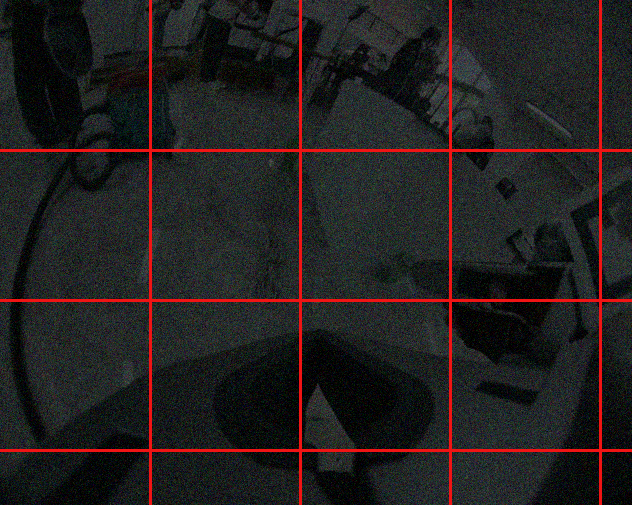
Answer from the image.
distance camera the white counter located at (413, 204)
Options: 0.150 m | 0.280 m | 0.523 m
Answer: 0.523 m
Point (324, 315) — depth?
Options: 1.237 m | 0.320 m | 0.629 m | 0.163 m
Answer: 0.629 m
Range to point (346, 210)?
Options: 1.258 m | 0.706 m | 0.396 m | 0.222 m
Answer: 0.706 m
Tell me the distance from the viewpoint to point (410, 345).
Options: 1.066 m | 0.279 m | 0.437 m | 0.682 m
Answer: 0.682 m
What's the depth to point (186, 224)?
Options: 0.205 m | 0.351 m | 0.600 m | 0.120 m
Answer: 0.600 m
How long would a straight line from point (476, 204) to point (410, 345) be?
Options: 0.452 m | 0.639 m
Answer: 0.639 m
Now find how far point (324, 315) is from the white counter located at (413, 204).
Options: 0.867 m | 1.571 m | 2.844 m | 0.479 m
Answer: 0.479 m
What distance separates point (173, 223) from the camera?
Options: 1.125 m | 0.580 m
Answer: 0.580 m
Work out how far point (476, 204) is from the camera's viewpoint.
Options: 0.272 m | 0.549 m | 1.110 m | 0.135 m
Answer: 0.549 m
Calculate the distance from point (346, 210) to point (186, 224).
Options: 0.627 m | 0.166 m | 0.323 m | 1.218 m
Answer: 0.627 m
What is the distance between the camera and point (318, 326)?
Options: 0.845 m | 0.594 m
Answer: 0.594 m
